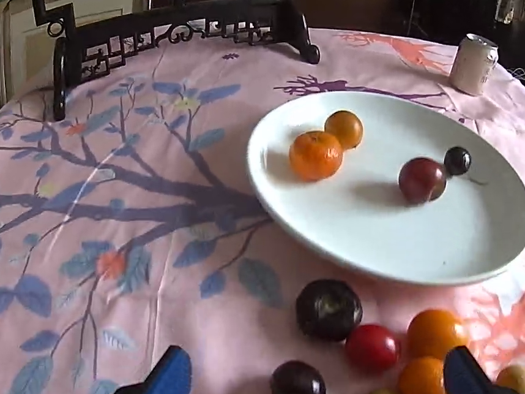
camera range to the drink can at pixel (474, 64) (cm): 49
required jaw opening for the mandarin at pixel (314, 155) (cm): 4
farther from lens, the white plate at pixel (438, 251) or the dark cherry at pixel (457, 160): dark cherry
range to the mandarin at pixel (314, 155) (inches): 12
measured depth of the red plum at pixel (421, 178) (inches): 12
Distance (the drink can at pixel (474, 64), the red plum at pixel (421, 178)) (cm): 33
